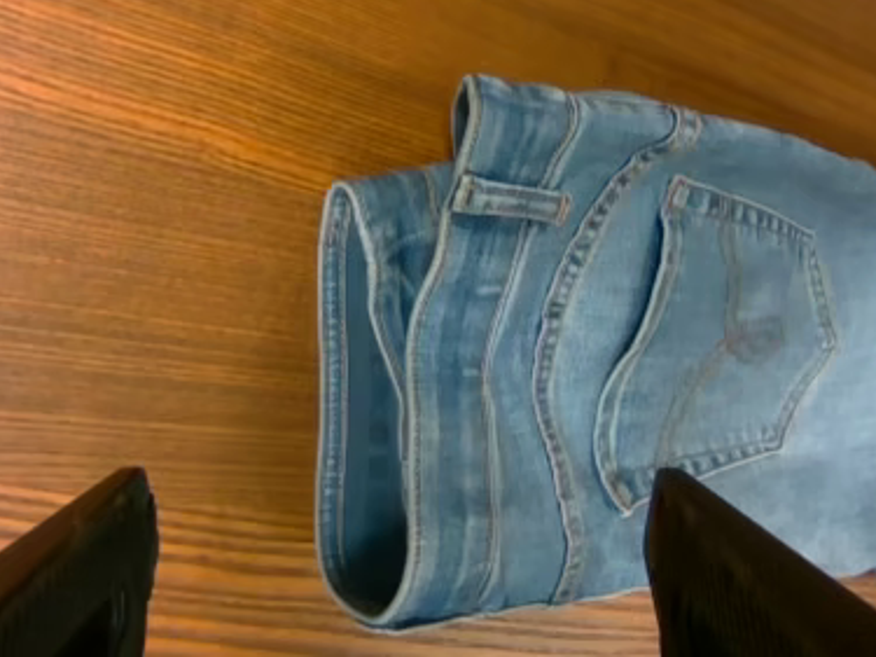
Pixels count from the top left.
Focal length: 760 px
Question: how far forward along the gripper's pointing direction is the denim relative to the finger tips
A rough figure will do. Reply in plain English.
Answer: Along where the gripper points, the separation between its tips and the denim is 210 mm.

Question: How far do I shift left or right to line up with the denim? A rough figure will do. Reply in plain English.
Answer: Taken left-right from the claw, the denim is located 100 mm right.

